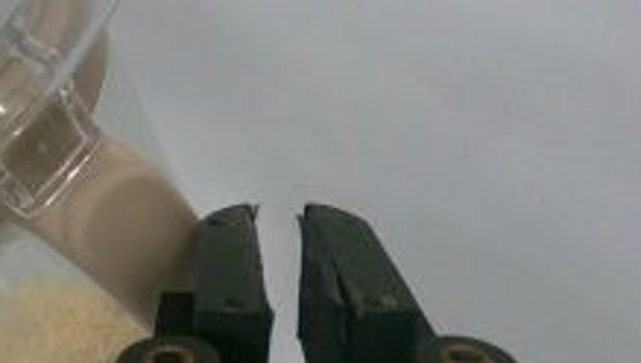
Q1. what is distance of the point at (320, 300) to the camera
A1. 9 centimetres

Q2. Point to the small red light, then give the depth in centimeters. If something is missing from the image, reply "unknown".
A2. unknown

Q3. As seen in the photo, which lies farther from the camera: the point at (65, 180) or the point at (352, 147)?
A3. the point at (352, 147)

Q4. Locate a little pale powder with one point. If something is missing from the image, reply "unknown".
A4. (33, 323)

